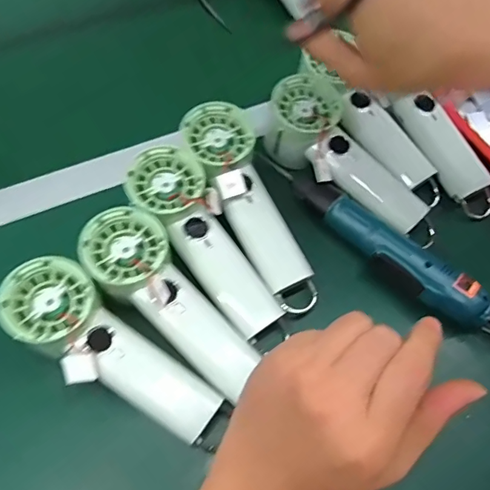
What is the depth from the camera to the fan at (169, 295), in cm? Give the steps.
Edge pixels: (93, 217), (251, 374)
Physical size across the view ≈ 17.1 cm
Size in pixels = √((251 - 93)² + (374 - 217)²) = 223 px
Focal length ≈ 460 px
Depth = focal length × physical size / size in pixels = 460 × 17.1 / 223 = 35.3 cm
